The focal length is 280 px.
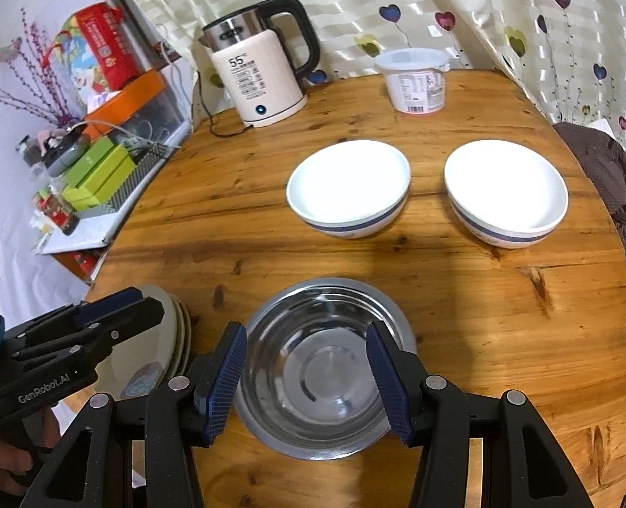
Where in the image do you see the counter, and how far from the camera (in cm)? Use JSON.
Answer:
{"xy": [488, 309], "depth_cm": 19.1}

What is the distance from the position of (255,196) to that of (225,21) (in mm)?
332

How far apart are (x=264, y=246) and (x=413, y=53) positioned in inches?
14.65

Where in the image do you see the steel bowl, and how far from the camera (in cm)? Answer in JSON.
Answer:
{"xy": [323, 369], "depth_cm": 20.7}

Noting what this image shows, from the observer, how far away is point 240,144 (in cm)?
49.2

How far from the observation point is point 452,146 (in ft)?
1.03

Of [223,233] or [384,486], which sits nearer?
[384,486]

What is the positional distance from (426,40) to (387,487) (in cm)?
74.6

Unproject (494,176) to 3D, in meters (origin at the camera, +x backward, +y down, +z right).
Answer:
(-0.216, -0.071, 0.169)

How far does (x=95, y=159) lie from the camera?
50.8 cm

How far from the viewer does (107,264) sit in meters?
0.42

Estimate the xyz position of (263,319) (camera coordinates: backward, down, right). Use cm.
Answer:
(-20.9, 5.0, -3.8)

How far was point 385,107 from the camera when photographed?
0.42m

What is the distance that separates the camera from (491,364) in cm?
16.6

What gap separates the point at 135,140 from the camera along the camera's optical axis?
61.7 cm

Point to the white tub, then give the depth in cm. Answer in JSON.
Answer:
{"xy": [417, 84], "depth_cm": 33.0}

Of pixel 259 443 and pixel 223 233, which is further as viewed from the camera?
pixel 223 233

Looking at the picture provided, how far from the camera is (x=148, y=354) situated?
0.807 feet

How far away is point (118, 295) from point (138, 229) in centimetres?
32.6

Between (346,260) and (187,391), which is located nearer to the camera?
(187,391)
